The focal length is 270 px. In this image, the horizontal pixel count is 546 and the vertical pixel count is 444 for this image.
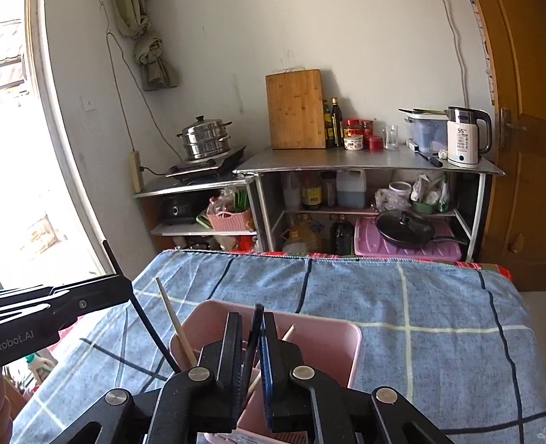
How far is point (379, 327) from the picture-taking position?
329 millimetres

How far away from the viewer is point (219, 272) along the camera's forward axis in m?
0.509

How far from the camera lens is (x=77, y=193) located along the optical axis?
1.087m

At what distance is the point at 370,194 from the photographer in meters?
1.408

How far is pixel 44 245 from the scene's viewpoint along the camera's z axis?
2.785m

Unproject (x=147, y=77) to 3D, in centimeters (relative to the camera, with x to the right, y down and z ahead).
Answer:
(-74.9, -94.1, 137.5)

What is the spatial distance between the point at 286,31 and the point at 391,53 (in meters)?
0.564

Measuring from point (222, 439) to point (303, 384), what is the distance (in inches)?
8.79

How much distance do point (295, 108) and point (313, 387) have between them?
4.735 feet

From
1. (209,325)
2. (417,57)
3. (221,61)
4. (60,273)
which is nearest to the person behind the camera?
(209,325)

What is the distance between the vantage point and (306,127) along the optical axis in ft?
4.461

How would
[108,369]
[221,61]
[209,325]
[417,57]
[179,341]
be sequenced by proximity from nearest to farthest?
[179,341] < [209,325] < [108,369] < [417,57] < [221,61]

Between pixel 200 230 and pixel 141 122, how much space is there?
0.752 meters

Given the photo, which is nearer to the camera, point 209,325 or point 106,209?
point 209,325

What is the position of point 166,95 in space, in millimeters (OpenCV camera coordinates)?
(-671, -859, 1526)

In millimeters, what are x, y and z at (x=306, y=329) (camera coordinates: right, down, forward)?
(29, 86, 203)

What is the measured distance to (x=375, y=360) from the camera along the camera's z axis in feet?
0.932

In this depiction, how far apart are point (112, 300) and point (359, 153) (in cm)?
123.2

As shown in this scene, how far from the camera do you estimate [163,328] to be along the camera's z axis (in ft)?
1.265

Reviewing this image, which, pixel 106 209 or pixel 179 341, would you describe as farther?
pixel 106 209

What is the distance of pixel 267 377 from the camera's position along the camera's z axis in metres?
0.073

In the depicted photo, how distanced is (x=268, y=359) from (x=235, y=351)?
0.012 meters

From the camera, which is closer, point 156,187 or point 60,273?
point 156,187
